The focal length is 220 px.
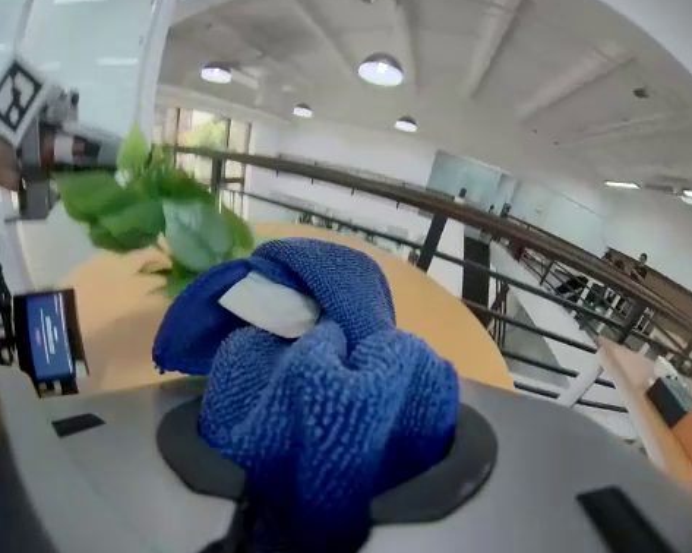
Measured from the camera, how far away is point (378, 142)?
5559 mm

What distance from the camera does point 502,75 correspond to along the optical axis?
2798mm

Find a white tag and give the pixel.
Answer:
(268, 303)

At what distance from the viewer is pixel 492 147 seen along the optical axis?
15.775 feet

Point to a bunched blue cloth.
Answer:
(318, 400)

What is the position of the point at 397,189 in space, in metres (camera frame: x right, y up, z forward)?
(0.225, 0.369, 0.896)

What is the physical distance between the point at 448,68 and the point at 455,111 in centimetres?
149.4

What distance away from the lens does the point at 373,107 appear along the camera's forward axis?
16.335 feet

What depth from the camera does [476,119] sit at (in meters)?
4.56

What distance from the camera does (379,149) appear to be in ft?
18.56

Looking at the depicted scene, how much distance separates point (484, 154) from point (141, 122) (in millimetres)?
6972

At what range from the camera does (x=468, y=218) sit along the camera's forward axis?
2.706ft

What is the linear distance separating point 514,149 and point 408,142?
2930 millimetres

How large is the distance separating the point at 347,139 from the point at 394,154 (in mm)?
1429

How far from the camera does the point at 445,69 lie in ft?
11.11

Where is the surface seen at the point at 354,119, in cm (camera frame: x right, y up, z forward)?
(30.9, 432.6, 523.1)
